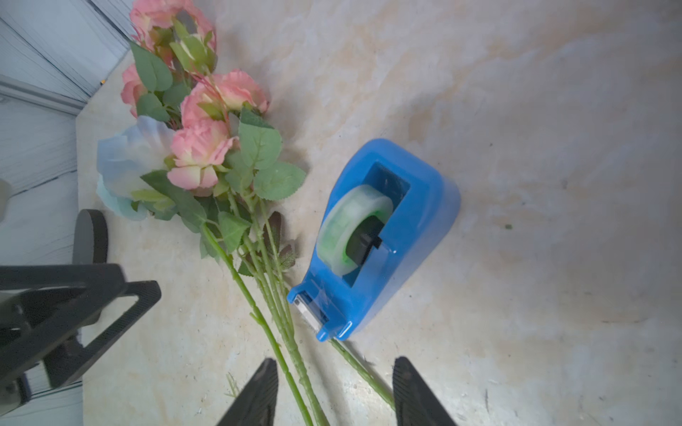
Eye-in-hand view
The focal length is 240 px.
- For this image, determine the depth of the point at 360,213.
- ~116 mm.
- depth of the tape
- ~117 mm.
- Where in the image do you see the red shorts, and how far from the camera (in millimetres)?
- I'd need a view that shows the red shorts, and this one doesn't.
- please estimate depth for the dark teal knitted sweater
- No dark teal knitted sweater in view, so I can't say.
